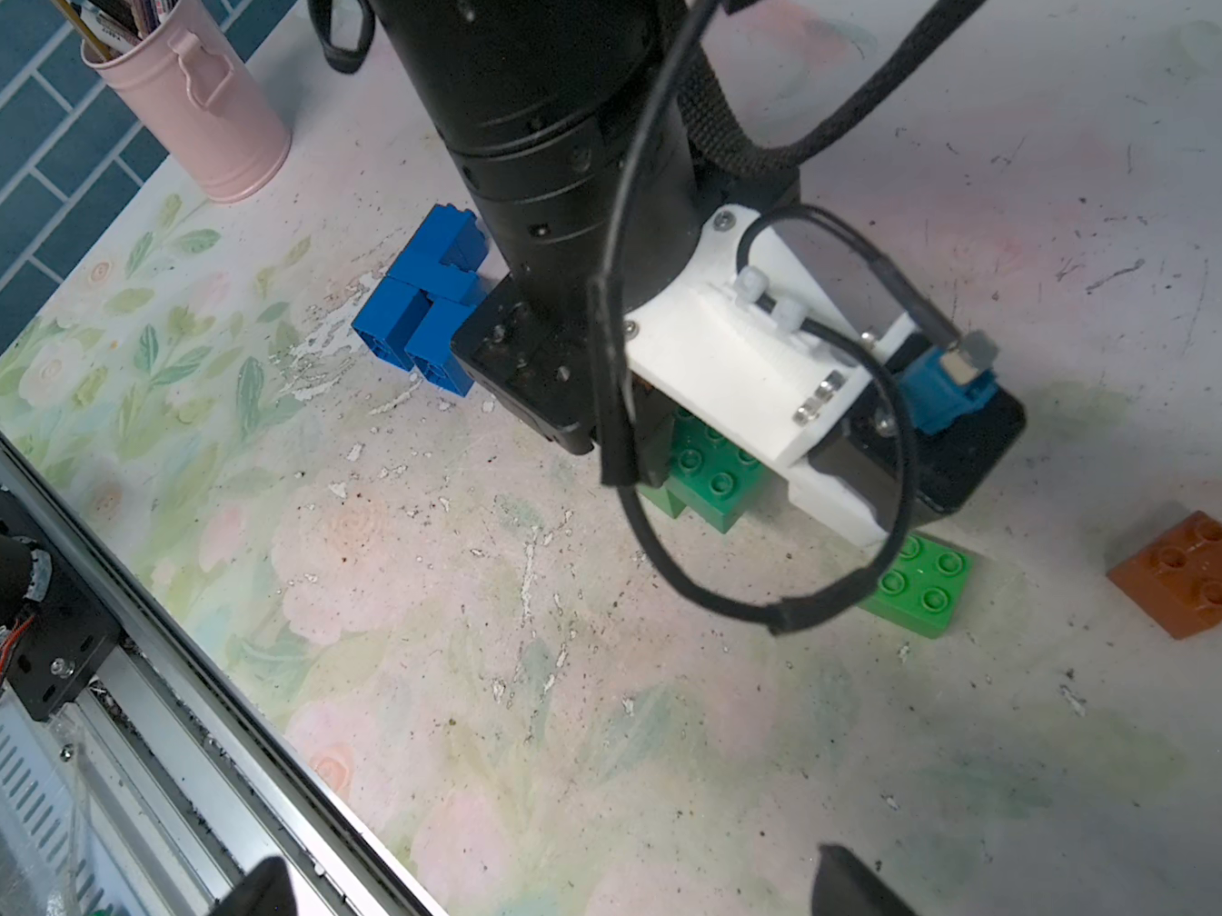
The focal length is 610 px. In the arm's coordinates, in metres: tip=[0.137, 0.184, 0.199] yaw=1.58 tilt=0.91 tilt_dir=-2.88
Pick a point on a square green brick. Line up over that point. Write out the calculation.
Square green brick: at (919, 588)
Spot straight below the gripper: (678, 834)
Offset right in the image ~ 0.106 m
Offset up in the image ~ 0.087 m
Image right, in the arm's axes = (cos(yaw), sin(yaw)) = (cos(1.58), sin(1.58)) = (-0.009, 1.000)
Image up, in the arm's axes = (-sin(yaw), cos(yaw)) = (-1.000, -0.009)
Move = offset right * image right + offset up * image up = 0.106 * (-0.009, 1.000) + 0.087 * (-1.000, -0.009) = (-0.088, 0.105) m
New position = tip + move = (0.137, 0.184) + (-0.088, 0.105) = (0.049, 0.289) m
Distance to move = sqrt((-0.088)**2 + 0.105**2) = 0.137 m
Lined up before the move (within 0.02 m)? 0.137 >= 0.02, so no
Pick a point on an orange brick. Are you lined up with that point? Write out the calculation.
Orange brick: at (1197, 572)
Spot straight below the gripper: (678, 834)
Offset right in the image ~ 0.196 m
Offset up in the image ~ 0.084 m
Image right, in the arm's axes = (cos(yaw), sin(yaw)) = (cos(1.58), sin(1.58)) = (-0.009, 1.000)
Image up, in the arm's axes = (-sin(yaw), cos(yaw)) = (-1.000, -0.009)
Move = offset right * image right + offset up * image up = 0.196 * (-0.009, 1.000) + 0.084 * (-1.000, -0.009) = (-0.086, 0.195) m
New position = tip + move = (0.137, 0.184) + (-0.086, 0.195) = (0.051, 0.379) m
Distance to move = sqrt((-0.086)**2 + 0.195**2) = 0.213 m
Lined up (within 0.02 m)? 0.213 >= 0.02, so no
